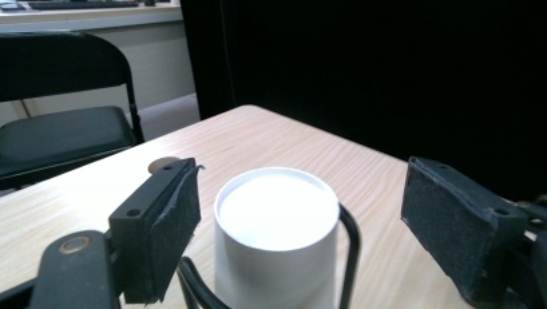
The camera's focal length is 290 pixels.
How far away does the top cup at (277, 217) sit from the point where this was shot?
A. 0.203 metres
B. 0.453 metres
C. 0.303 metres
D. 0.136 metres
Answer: D.
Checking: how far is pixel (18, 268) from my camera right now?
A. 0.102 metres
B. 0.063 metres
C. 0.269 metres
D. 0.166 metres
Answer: C.
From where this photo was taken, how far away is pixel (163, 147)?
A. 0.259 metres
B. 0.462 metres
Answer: B.
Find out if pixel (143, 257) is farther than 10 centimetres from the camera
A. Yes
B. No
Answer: B.
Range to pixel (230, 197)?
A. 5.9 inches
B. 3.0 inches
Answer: A.
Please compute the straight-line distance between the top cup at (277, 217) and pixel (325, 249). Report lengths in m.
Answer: 0.026 metres
